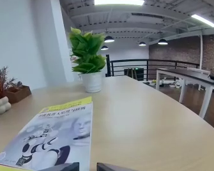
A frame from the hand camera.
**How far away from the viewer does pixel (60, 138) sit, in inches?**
It's about 5.4 inches away.

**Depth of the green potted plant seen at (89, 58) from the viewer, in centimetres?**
I'd say 43.5 centimetres.

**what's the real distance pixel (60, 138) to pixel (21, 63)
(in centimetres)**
It's about 108.5 centimetres.

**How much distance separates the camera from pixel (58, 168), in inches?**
Estimated at 2.5 inches.

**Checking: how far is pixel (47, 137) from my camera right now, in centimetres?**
13.9 centimetres or so.

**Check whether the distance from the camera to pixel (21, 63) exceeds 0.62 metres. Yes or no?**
Yes.

